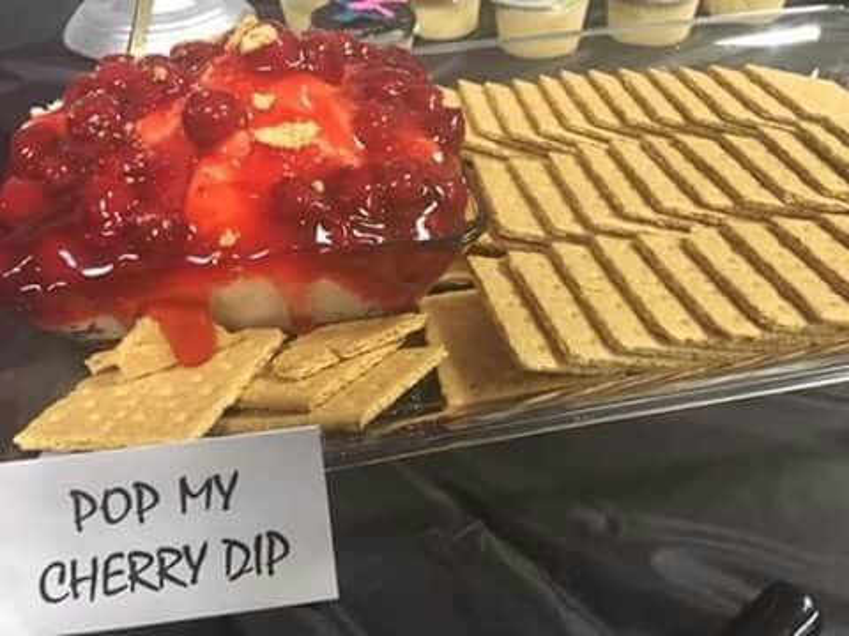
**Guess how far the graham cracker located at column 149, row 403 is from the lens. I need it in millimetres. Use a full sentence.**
Seen from the camera, the graham cracker located at column 149, row 403 lies at a depth of 588 mm.

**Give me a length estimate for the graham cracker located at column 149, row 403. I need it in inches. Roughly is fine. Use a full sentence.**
The longest side of the graham cracker located at column 149, row 403 is approximately 3 in.

